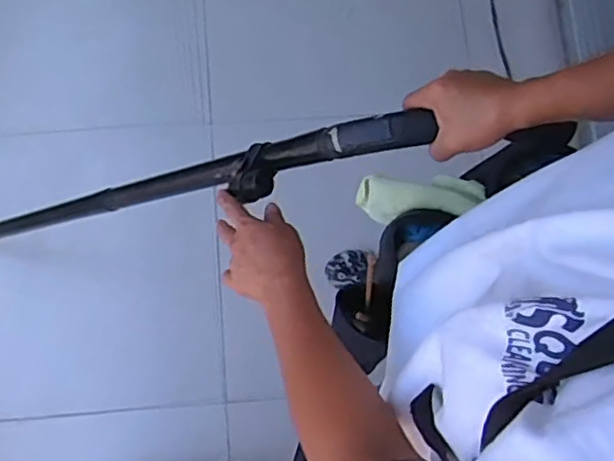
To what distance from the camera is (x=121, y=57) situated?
1422mm

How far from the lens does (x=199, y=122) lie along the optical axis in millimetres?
1439

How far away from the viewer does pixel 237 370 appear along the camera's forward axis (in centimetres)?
134.4

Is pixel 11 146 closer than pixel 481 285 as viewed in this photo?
No

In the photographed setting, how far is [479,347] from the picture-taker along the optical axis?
0.339 m

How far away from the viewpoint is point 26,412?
126.8 centimetres

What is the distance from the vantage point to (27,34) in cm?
138.6

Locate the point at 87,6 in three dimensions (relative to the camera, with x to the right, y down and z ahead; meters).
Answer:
(-0.491, -0.503, 1.424)

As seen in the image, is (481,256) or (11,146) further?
(11,146)

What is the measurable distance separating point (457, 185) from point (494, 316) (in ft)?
1.406

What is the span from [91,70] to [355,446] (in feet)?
3.962

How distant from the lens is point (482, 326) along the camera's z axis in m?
0.345

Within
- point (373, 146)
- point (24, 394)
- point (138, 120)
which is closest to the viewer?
point (373, 146)

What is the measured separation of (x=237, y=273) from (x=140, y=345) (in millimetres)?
796

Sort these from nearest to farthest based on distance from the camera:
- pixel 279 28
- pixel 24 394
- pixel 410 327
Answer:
pixel 410 327 → pixel 24 394 → pixel 279 28

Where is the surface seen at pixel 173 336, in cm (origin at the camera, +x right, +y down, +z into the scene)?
(-28.1, 22.2, 134.5)

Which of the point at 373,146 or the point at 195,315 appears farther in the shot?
the point at 195,315

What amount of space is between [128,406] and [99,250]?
326 millimetres

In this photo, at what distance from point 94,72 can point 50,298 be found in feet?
1.638

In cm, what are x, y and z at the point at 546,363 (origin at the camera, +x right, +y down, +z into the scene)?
(11.4, 6.4, 31.2)

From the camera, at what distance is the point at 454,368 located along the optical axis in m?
0.363

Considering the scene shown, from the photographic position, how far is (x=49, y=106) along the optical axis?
53.53 inches

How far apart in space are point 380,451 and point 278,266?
196 millimetres
